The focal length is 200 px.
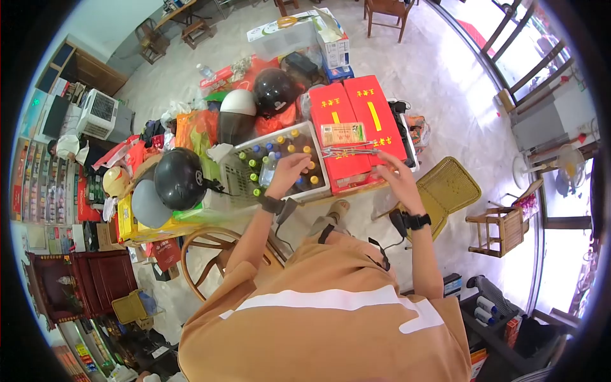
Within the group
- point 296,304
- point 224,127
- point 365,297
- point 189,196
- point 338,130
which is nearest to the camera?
point 296,304

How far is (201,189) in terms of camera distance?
2.222 feet

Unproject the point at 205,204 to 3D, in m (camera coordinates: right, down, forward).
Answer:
(-0.410, 0.037, 0.703)

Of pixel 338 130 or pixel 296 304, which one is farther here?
pixel 338 130

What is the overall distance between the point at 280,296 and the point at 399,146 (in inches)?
20.91

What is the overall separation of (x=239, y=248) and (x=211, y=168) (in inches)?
19.57

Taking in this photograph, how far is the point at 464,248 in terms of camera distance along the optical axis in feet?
4.279

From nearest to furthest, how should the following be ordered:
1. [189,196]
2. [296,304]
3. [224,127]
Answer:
[296,304], [189,196], [224,127]

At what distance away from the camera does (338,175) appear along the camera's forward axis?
0.580 meters

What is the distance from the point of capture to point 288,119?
92.6cm

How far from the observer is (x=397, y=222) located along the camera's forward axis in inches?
16.99

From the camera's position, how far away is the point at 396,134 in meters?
0.549

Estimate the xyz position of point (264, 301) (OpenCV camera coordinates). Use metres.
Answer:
(-0.061, 0.147, 0.237)

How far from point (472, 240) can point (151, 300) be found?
12.065ft

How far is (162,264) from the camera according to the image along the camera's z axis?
132.4 cm

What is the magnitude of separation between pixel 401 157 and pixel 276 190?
1.267 feet

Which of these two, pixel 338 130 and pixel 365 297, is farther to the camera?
pixel 338 130

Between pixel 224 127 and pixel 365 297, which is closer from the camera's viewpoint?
pixel 365 297

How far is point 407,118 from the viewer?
131.8 cm

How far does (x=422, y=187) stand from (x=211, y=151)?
126.3 cm

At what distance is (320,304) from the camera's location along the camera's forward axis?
0.241 metres

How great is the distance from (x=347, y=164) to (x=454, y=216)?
1408mm

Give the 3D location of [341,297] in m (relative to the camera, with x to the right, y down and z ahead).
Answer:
(0.049, 0.152, 0.259)
